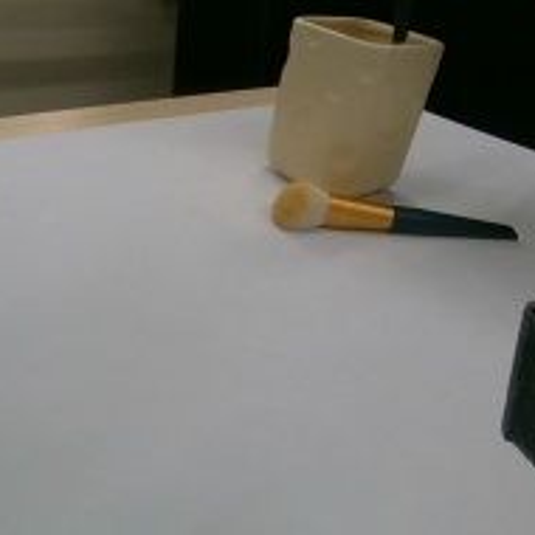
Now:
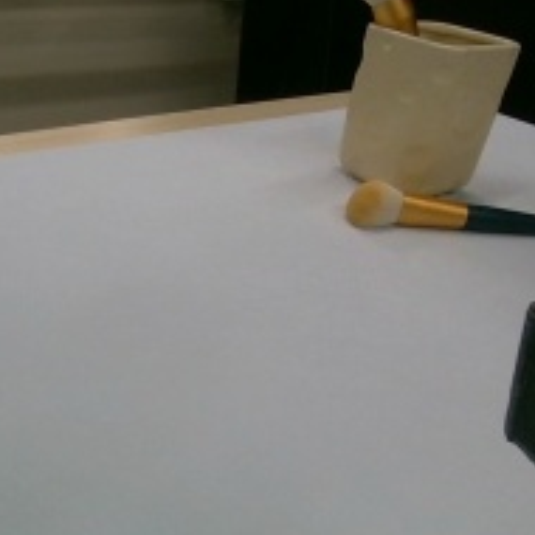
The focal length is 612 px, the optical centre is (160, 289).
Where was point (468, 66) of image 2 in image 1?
[394, 65]
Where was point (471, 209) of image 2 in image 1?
[397, 211]
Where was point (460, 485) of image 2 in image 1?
[383, 509]
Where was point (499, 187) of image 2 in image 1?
[423, 186]
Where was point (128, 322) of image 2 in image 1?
[37, 337]
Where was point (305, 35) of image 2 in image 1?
[239, 28]
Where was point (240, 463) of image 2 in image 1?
[153, 495]
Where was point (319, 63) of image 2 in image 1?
[253, 56]
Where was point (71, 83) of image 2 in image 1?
[2, 71]
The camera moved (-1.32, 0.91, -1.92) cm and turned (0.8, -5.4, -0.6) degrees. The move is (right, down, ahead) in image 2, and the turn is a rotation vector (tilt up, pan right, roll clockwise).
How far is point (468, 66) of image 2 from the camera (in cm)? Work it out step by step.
Same point in image 1: (394, 65)
Lens distortion: small
Without the rotation = (394, 65) rotated by (-0.8, 5.4, 0.6) degrees = (464, 68)
Disparity in x = 464 - 468 = -4 px, too small to triangulate
Depth by eye ≈ 38.2 cm
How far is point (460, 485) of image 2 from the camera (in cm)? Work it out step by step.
Same point in image 1: (383, 509)
Lens distortion: small
Without the rotation = (383, 509) rotated by (-0.8, 5.4, 0.6) degrees = (450, 531)
Disparity in y = 531 - 485 = 46 px
Pixels from centre = 531 - 289 = 242 px
Depth = (focal length · move down - pixels from centre · move ahead) / disparity = (612 · 0.91 - 242 · (-1.92)) / 46 = (556.92 - (-464.64)) / 46 = 1021.56 / 46 = 22.2 cm
